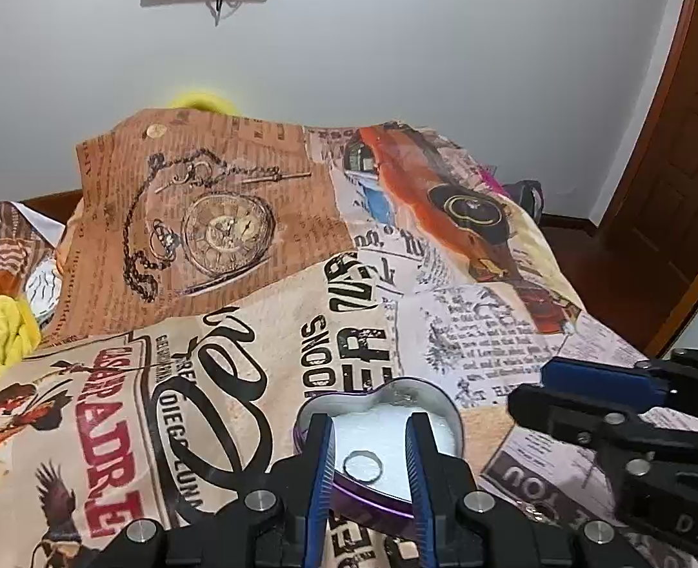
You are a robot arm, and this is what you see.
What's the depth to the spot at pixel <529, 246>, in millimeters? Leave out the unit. 669
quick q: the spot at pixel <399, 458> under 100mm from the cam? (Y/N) N
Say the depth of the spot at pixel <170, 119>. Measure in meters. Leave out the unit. 0.579
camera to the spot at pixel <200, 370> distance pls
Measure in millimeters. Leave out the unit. 271
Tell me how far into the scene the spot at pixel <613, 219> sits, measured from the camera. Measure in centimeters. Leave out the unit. 185.0
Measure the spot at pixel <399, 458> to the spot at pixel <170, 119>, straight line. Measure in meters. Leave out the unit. 0.624
